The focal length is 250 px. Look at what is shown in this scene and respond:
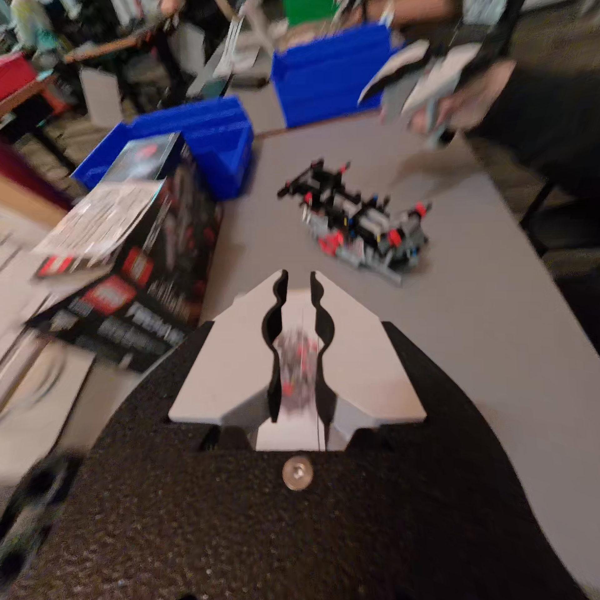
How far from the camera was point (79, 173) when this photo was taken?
468 millimetres

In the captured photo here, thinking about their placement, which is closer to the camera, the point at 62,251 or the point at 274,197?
the point at 62,251

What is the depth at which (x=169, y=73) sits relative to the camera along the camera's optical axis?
292.4 centimetres

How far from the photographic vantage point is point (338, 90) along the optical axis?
0.54 metres

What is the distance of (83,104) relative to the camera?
3657mm

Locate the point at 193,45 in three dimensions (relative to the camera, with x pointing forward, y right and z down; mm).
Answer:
(2921, -1231, -2954)

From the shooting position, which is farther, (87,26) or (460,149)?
(87,26)

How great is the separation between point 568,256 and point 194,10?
14.150 feet

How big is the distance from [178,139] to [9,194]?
0.20 meters

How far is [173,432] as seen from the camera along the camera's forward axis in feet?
0.20

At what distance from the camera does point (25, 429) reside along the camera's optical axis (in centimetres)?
31.0

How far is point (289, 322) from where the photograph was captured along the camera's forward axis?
32.0cm

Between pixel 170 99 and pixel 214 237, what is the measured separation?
12.016 feet

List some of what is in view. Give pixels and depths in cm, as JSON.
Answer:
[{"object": "grey table", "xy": [454, 324], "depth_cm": 27.8}, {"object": "partly built Lego model", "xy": [353, 221], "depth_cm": 28.6}]

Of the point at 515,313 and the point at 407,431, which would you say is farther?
the point at 515,313

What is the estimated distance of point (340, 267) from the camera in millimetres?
351

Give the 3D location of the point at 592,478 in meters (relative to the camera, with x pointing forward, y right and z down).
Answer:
(0.194, 0.225, 0.137)

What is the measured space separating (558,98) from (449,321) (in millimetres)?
281
